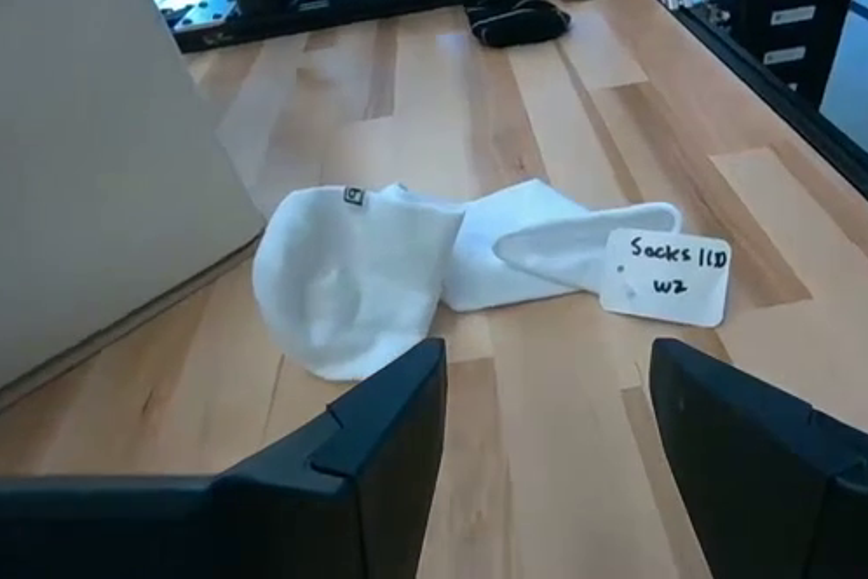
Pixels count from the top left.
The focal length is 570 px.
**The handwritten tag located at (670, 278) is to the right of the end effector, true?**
Yes.

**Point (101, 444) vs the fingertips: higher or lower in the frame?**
Lower.

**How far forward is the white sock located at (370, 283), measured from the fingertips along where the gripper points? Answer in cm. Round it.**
~11 centimetres.

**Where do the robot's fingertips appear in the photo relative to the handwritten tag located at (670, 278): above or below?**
Below.

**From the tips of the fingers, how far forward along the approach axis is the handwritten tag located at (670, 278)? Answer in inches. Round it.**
~4 inches.

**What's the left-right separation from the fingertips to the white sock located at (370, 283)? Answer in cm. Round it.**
Left: 6 centimetres.

